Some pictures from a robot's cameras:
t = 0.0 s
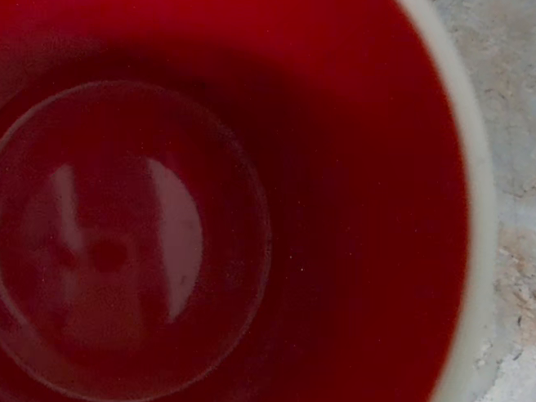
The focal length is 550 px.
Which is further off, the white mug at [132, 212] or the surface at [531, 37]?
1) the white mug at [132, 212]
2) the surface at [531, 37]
2
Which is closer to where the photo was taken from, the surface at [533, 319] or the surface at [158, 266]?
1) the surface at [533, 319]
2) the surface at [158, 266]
2
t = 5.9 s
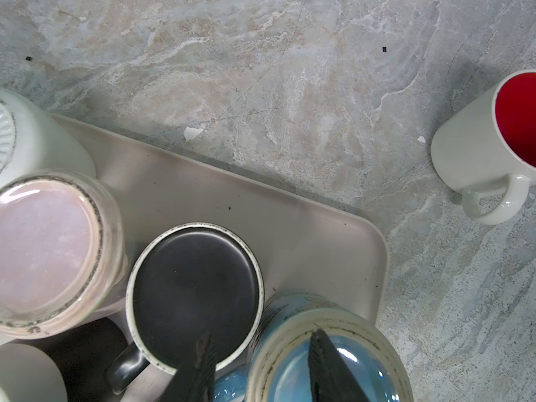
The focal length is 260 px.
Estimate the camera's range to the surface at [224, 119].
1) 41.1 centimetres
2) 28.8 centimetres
2
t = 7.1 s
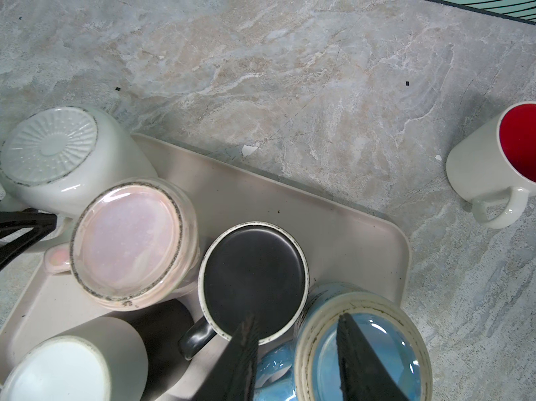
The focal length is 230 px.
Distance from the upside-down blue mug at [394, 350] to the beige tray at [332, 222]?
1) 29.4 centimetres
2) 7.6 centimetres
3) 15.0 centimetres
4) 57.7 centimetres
3
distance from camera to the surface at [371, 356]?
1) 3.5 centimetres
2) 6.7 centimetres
2
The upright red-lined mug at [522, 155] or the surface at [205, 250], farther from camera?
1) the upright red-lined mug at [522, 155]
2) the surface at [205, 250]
1
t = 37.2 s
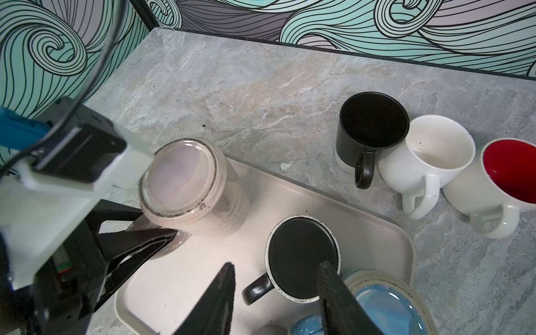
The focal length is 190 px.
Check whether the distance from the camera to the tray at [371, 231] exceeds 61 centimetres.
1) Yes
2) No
2
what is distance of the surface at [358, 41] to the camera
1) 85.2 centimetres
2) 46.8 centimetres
2
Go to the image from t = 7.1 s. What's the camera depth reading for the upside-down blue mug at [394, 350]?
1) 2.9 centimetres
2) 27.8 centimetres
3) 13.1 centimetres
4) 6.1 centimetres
3
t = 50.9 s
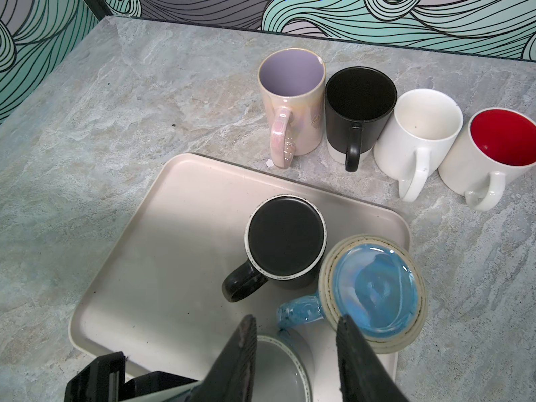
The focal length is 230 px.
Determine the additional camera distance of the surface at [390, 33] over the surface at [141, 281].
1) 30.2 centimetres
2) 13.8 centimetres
2
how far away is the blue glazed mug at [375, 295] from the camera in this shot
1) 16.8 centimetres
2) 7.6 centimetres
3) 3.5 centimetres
1
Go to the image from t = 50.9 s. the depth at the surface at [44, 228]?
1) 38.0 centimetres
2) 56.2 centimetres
1
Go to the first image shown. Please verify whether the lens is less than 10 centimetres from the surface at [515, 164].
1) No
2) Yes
1
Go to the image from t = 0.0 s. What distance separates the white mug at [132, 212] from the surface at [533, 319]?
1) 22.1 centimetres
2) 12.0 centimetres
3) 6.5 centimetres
2
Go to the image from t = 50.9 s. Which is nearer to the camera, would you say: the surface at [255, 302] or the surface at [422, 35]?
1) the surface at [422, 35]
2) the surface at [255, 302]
2
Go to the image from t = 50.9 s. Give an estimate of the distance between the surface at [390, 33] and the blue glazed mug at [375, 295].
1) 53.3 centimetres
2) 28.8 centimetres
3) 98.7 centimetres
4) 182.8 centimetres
1
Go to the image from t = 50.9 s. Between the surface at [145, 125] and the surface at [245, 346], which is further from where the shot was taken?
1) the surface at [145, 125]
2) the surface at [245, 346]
1
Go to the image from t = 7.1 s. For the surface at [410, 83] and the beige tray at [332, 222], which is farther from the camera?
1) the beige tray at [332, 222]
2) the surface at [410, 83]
2
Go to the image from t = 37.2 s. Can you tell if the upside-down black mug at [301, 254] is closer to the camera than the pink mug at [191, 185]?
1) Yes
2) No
2
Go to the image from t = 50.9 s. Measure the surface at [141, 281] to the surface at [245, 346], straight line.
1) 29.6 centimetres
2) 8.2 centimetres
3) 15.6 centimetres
1
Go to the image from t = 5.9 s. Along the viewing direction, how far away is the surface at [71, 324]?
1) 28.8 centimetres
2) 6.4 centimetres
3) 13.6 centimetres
3
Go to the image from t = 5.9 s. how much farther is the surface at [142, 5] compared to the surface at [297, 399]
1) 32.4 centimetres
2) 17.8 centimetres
2
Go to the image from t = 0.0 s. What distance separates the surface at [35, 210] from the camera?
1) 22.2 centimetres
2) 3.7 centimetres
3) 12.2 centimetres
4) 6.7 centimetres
3
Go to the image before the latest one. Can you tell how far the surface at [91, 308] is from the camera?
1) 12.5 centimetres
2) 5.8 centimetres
1
